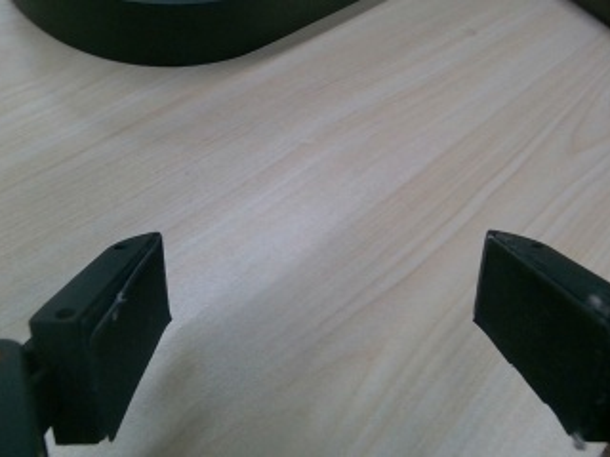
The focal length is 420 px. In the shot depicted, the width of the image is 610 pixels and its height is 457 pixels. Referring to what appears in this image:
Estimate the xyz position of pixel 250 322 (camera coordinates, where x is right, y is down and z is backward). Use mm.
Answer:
(-17, 30, -131)

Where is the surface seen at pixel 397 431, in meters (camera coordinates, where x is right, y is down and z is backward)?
(0.027, 0.061, -0.124)

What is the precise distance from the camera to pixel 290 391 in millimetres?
124

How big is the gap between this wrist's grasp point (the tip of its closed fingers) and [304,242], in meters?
0.034

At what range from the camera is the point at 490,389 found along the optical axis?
0.136 metres

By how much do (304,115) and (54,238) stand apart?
105 millimetres

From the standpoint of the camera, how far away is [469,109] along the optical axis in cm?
19.5

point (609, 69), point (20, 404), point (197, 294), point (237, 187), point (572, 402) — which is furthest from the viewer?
point (609, 69)

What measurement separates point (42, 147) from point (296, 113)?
0.098 m

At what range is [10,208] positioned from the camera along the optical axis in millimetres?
131

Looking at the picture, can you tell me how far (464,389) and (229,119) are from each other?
0.424 ft

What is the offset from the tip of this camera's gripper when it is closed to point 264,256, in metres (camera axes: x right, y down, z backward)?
(-0.017, 0.002, -0.028)

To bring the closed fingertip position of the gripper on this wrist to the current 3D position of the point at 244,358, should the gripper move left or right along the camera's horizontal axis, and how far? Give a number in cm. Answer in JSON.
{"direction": "left", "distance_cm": 2.2}

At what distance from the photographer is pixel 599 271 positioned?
167 millimetres

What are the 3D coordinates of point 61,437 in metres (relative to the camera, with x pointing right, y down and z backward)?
(-0.040, 0.035, -0.066)

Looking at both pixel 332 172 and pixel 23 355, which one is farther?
pixel 332 172

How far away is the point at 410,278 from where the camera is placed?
149 millimetres

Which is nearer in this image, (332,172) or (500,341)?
(500,341)

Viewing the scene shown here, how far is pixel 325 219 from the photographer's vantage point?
153mm

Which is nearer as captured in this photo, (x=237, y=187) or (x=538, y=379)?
(x=538, y=379)

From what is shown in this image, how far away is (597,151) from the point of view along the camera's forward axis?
0.199 metres

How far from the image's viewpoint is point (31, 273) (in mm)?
124

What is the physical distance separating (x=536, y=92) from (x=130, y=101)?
0.192m

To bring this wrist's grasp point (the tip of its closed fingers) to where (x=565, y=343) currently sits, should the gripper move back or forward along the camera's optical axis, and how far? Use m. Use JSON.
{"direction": "back", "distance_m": 0.041}

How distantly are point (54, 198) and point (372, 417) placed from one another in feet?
0.412

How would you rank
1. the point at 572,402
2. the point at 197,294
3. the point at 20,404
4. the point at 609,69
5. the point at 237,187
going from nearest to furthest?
the point at 20,404 < the point at 572,402 < the point at 197,294 < the point at 237,187 < the point at 609,69

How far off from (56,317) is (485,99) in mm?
200
